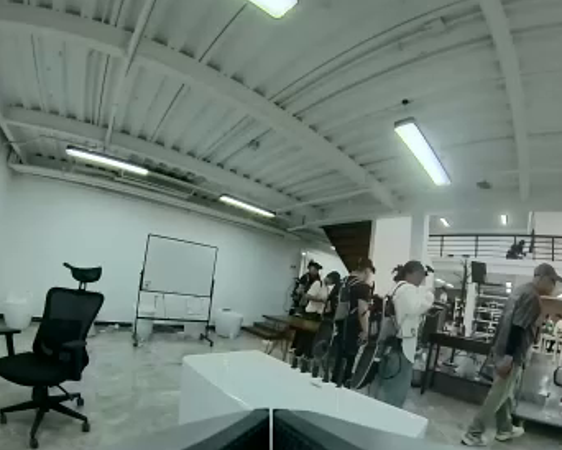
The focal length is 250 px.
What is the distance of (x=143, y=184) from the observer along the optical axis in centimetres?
401.1

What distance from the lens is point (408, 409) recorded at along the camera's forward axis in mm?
2125

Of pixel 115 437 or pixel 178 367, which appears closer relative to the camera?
pixel 115 437

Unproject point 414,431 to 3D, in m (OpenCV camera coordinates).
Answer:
(0.699, 0.979, 0.881)

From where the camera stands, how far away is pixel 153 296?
420.5cm

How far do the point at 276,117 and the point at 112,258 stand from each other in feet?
11.737

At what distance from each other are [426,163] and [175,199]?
400.9 cm

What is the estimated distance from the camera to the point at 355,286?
7.773 ft

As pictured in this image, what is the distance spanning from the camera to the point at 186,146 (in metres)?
3.383

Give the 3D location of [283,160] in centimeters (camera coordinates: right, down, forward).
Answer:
(3.7, -91.4, 355.9)

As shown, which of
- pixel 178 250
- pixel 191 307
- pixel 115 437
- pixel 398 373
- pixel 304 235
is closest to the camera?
pixel 115 437

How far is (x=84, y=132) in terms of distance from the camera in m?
2.658

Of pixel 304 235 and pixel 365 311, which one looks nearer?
pixel 365 311

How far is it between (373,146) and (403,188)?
1.187 metres

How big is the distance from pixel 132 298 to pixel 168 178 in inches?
88.78

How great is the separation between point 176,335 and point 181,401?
3.024m

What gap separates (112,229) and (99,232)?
23.7 centimetres

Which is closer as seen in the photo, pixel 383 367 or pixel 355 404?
pixel 355 404

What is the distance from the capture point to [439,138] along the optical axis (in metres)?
2.437

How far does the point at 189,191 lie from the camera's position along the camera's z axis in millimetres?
4441

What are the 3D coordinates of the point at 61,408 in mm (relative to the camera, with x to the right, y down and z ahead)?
(-1485, 1128, 1002)

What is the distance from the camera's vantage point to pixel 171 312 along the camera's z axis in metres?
4.300

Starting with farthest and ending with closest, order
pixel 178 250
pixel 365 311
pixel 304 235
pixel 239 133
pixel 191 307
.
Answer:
pixel 304 235 → pixel 191 307 → pixel 178 250 → pixel 239 133 → pixel 365 311
